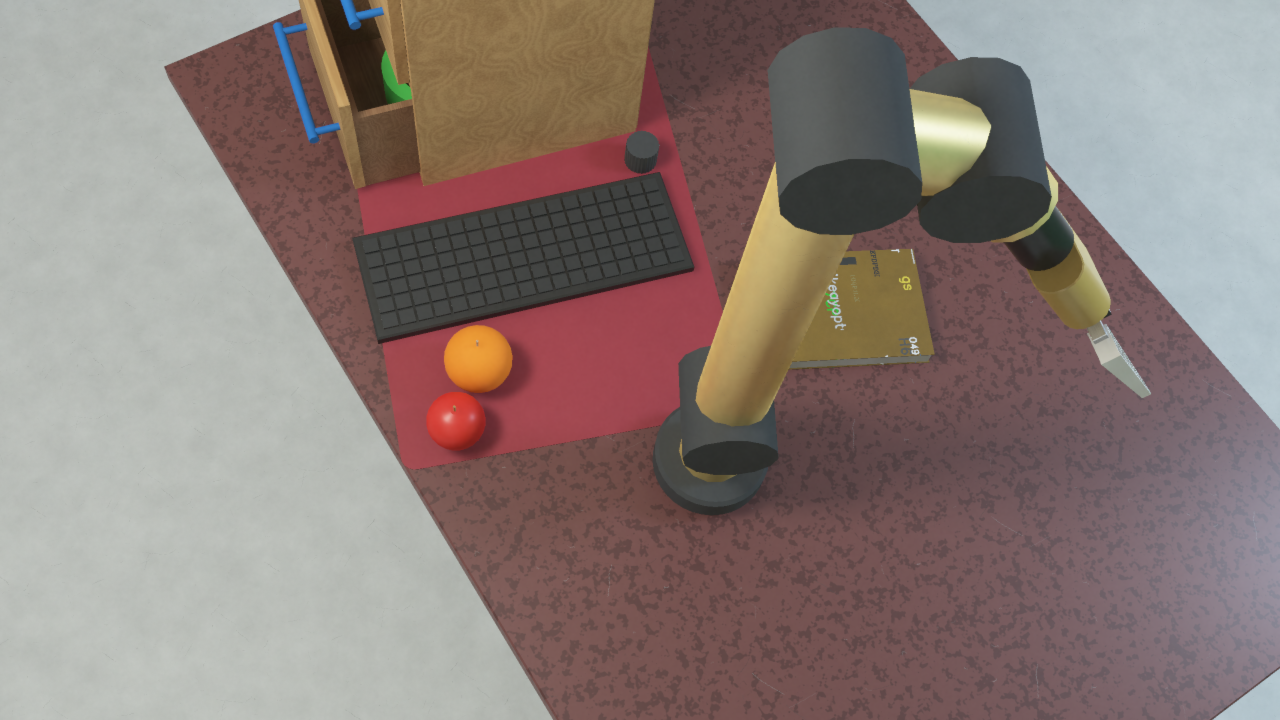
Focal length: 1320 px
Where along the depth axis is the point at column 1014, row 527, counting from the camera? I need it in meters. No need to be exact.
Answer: The point at column 1014, row 527 has a depth from the camera of 1.4 metres.
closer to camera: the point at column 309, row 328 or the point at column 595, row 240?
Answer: Between the point at column 309, row 328 and the point at column 595, row 240, the one closer to the camera is the point at column 595, row 240.
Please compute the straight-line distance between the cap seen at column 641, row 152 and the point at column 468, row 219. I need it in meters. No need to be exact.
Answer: The 3D distance between the cap seen at column 641, row 152 and the point at column 468, row 219 comes to 0.2 metres.
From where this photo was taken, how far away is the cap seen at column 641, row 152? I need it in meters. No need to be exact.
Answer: In this image, the depth of the cap seen at column 641, row 152 is roughly 1.5 metres.
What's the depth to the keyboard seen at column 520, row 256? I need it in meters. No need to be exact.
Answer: The camera sees the keyboard seen at column 520, row 256 at a depth of 1.5 metres.
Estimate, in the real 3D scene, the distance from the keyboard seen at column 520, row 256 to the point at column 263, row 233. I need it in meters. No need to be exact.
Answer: A string stretched from the keyboard seen at column 520, row 256 to the point at column 263, row 233 would measure 0.3 metres.
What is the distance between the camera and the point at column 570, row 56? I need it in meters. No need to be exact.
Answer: Seen from the camera, the point at column 570, row 56 lies at a depth of 1.4 metres.
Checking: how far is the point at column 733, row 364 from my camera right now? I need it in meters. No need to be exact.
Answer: Relative to the camera, the point at column 733, row 364 sits at a depth of 1.1 metres.
